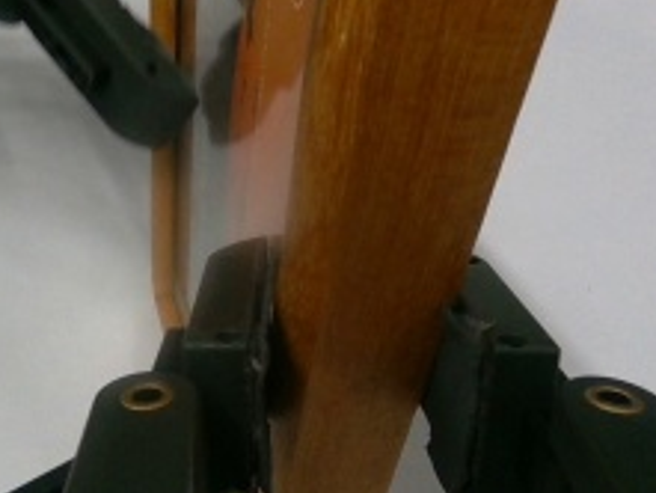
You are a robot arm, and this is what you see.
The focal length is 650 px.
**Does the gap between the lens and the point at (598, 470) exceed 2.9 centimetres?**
Yes

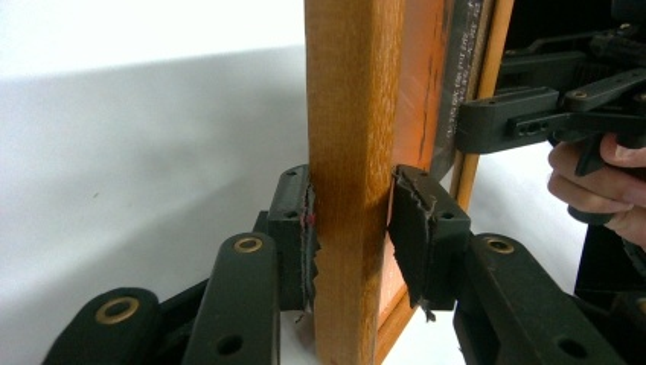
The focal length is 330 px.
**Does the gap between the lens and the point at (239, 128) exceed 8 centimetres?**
Yes

